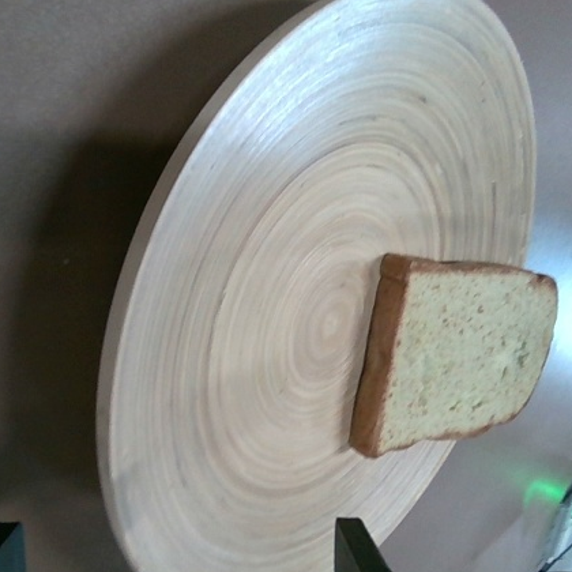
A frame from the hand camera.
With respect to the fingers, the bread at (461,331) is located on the right.
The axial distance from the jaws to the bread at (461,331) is 5.7 in.
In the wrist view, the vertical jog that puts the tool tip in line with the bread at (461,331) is 2.0 in up.
